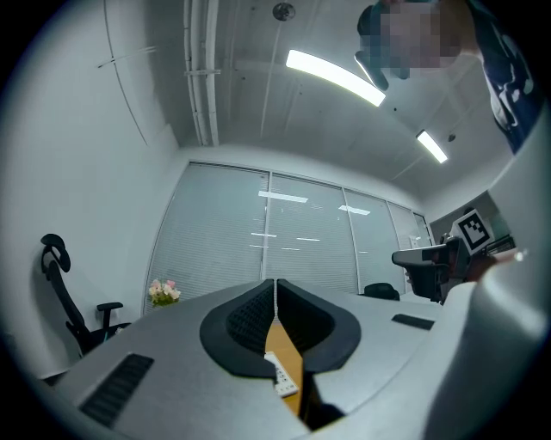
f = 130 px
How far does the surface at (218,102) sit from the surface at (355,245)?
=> 3.03 m.
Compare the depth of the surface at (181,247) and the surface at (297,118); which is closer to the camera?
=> The surface at (181,247).
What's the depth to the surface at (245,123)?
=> 2.04 m.
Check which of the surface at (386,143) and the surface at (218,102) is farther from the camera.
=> The surface at (386,143).
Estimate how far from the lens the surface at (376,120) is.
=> 1.69 m.
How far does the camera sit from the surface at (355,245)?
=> 1.47 m.
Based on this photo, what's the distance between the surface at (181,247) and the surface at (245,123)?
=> 2.27 m.
